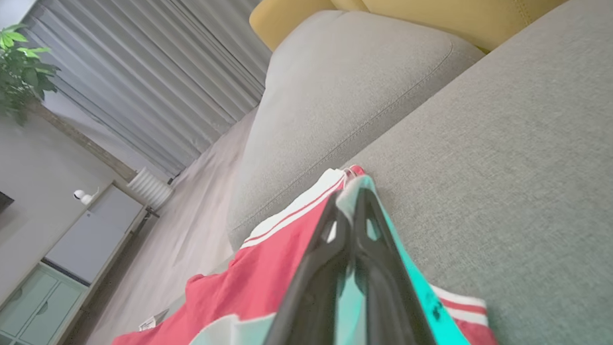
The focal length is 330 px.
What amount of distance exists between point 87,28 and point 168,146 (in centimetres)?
134.0

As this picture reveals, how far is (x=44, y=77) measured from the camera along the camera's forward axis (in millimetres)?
2841

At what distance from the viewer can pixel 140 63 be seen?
350.1 cm

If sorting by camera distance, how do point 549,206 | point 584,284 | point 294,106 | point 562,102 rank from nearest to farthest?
1. point 584,284
2. point 549,206
3. point 562,102
4. point 294,106

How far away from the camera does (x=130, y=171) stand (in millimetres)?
3350

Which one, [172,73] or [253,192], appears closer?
[253,192]

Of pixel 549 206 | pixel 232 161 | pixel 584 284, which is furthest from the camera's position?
pixel 232 161

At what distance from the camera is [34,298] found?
6.452 feet

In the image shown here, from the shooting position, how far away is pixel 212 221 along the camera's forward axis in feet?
6.27

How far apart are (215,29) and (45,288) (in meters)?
2.56

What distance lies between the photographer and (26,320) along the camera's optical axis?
187.2 cm

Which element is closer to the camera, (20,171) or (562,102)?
(562,102)

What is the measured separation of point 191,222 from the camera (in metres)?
2.22

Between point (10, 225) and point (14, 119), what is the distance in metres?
1.06

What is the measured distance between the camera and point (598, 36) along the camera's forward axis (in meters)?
0.22

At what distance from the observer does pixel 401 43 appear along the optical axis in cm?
58.0

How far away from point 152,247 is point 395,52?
238.8cm

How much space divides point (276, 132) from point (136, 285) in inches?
72.43

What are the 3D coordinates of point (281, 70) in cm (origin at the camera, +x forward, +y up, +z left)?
(132.6, 40.6, 9.5)

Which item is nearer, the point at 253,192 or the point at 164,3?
the point at 253,192

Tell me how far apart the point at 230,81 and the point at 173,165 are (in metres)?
1.23

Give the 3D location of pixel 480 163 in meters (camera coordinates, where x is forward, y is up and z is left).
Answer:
(0.210, 0.006, -0.118)

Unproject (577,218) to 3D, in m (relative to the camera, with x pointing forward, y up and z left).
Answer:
(0.141, -0.022, -0.130)
